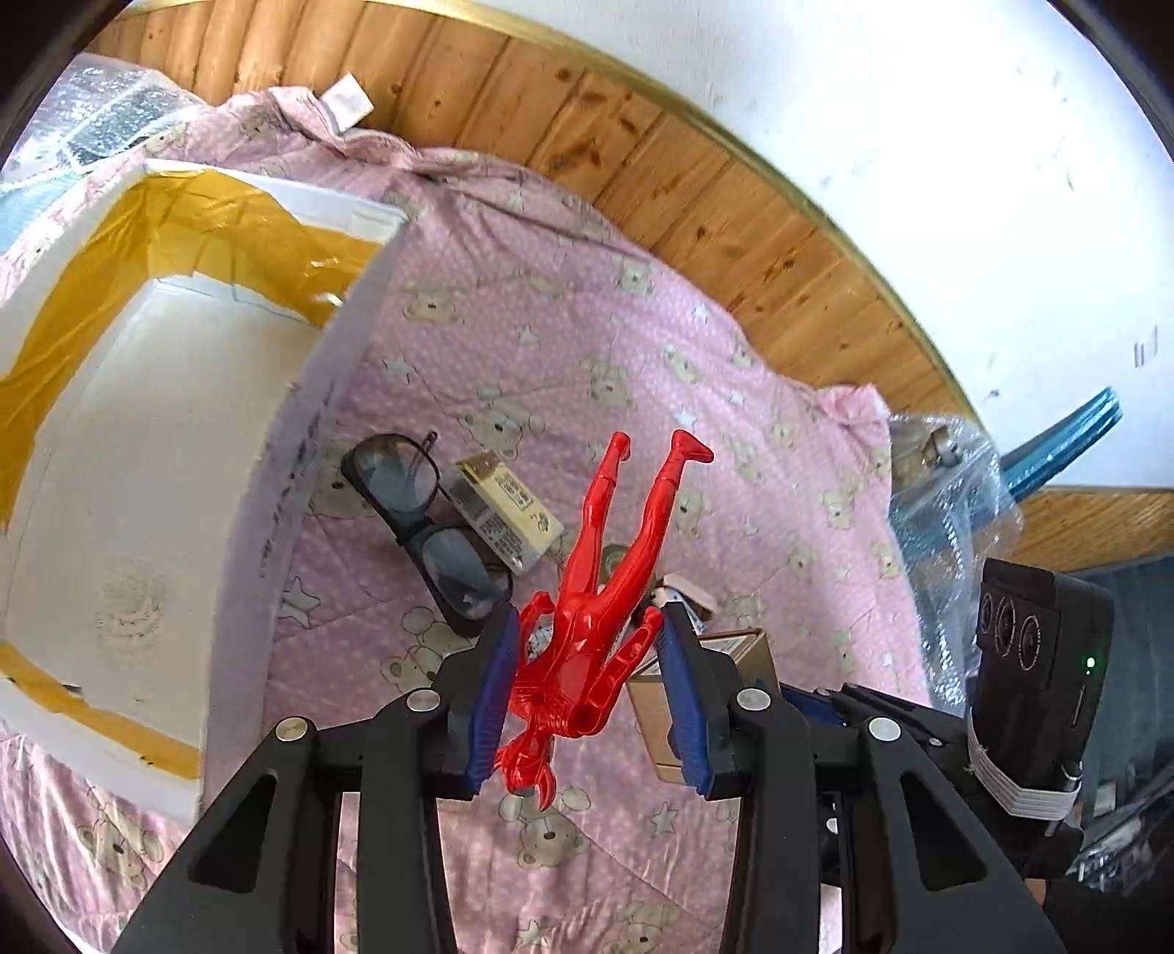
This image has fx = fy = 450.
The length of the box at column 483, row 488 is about 7.3 centimetres.
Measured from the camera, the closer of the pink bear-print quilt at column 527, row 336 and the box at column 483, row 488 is the box.
